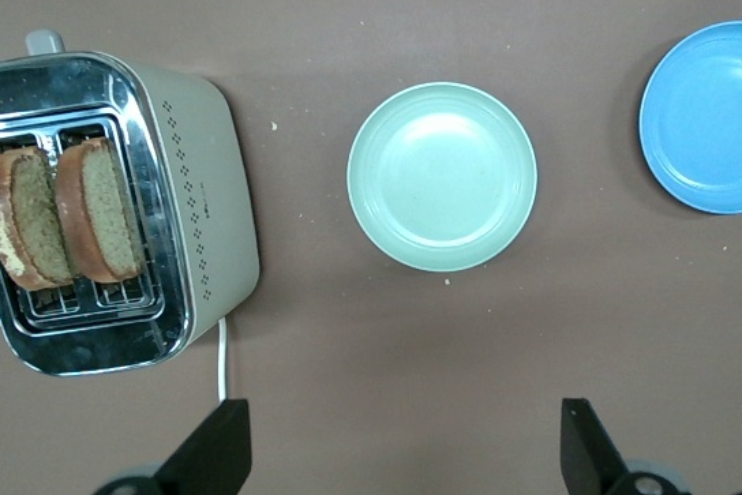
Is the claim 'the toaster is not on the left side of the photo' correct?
no
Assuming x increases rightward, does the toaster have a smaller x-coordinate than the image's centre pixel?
yes
